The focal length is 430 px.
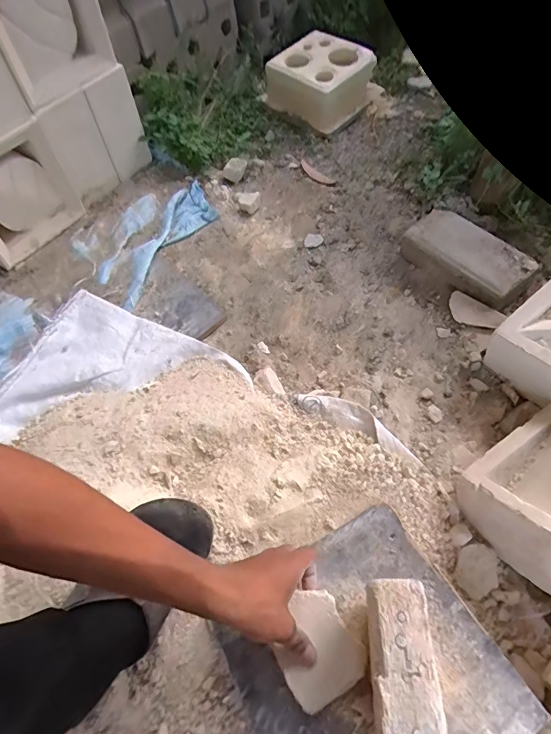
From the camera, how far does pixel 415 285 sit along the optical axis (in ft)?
2.569

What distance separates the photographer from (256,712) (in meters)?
0.418

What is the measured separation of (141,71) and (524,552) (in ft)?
3.850

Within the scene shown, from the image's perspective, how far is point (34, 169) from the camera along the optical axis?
83.7cm

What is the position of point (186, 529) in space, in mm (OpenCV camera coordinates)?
(-99, 182, 478)

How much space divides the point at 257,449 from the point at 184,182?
686 mm

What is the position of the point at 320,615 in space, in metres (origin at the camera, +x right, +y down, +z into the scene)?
(0.046, 0.251, 0.432)

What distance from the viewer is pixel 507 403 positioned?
25.17 inches

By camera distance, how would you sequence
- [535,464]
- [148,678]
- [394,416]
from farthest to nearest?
[394,416] > [535,464] > [148,678]

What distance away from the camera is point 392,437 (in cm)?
60.1

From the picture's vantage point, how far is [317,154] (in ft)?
3.422

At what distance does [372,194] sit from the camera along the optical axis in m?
0.937

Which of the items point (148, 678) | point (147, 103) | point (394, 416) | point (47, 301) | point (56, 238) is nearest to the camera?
point (148, 678)

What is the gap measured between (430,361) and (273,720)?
0.512 metres

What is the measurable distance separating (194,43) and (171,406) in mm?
953

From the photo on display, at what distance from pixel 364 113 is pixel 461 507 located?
102.7 centimetres

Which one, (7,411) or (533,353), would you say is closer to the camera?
(533,353)

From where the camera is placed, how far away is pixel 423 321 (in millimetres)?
737

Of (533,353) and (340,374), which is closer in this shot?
(533,353)

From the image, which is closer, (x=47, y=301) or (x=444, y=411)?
(x=444, y=411)

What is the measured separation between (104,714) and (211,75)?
1.304 meters

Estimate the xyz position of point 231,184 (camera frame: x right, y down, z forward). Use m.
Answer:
(-0.101, -0.424, 0.993)

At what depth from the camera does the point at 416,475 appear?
57.4 cm
